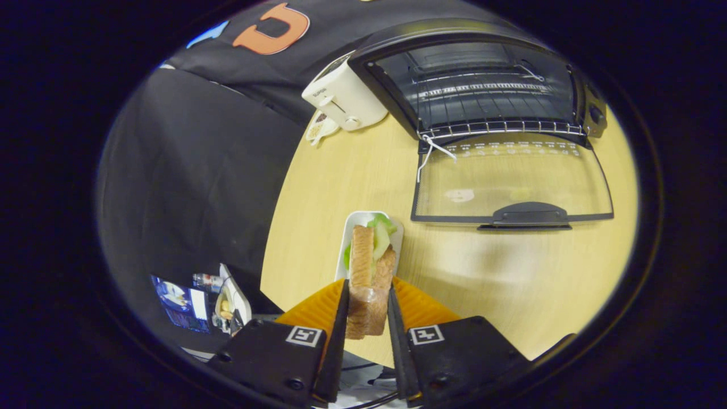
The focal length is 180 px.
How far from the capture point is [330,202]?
1.266 feet

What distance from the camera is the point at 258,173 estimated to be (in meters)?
0.69

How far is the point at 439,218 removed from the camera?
23.0 cm

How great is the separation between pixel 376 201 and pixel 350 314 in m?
0.23

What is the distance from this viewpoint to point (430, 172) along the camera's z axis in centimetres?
26.6

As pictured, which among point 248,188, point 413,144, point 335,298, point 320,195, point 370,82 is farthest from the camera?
point 248,188

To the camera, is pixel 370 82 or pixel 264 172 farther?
pixel 264 172

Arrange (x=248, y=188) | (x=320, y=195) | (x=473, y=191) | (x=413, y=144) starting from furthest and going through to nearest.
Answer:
(x=248, y=188) > (x=320, y=195) > (x=413, y=144) > (x=473, y=191)

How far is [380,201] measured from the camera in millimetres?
310

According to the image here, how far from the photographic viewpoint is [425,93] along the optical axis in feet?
0.85

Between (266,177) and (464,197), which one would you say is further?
(266,177)

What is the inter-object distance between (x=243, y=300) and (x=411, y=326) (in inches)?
31.24

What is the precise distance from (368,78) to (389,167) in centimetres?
18.7

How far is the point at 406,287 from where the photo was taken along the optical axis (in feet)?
0.38

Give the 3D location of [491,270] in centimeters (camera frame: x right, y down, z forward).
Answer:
(16.0, 9.5, 18.4)

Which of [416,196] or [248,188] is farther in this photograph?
[248,188]

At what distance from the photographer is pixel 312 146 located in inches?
20.50

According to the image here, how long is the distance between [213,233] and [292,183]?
21.87 inches

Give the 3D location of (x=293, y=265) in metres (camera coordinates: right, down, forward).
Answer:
(-0.183, 0.162, 0.396)

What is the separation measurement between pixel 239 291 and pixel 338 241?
0.68m

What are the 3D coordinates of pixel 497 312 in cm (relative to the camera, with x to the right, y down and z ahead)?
(17.3, 16.2, 15.3)

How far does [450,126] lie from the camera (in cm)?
23.7

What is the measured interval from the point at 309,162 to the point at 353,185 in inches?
8.63
